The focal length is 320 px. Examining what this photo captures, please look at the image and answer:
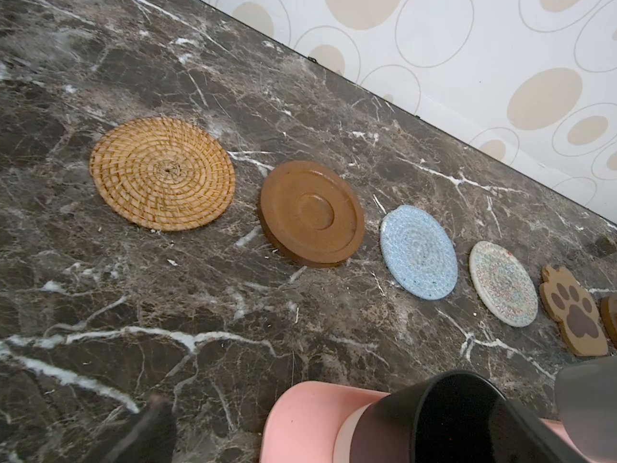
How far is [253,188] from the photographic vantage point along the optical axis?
31.1cm

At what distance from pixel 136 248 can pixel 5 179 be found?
0.092 m

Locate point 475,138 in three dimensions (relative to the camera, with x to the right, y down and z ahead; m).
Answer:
(0.302, -0.156, 0.561)

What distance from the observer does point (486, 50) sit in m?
0.450

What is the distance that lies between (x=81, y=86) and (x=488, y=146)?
0.592m

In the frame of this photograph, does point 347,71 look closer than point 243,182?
No

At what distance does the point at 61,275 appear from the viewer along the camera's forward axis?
222mm

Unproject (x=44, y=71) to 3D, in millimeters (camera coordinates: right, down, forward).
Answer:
(-215, -123, 286)

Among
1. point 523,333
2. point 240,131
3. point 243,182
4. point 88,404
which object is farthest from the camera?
point 523,333

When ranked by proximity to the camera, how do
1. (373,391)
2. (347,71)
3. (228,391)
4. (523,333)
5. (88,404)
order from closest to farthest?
1. (88,404)
2. (228,391)
3. (373,391)
4. (523,333)
5. (347,71)

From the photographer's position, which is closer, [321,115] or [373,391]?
[373,391]

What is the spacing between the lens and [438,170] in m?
0.451

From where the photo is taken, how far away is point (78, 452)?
0.185 m

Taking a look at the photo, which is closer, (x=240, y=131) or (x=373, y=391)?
(x=373, y=391)

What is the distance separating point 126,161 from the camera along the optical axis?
0.270 meters

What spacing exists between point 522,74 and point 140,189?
53.5 cm

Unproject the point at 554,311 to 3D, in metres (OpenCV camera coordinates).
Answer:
(0.326, 0.098, 0.399)

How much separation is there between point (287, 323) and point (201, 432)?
88mm

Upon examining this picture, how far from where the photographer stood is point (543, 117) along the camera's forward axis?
51.4cm

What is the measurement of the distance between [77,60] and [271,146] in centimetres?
17.8

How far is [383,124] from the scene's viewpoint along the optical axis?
17.67 inches

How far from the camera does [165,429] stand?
92mm

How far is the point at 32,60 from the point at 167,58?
0.353 ft
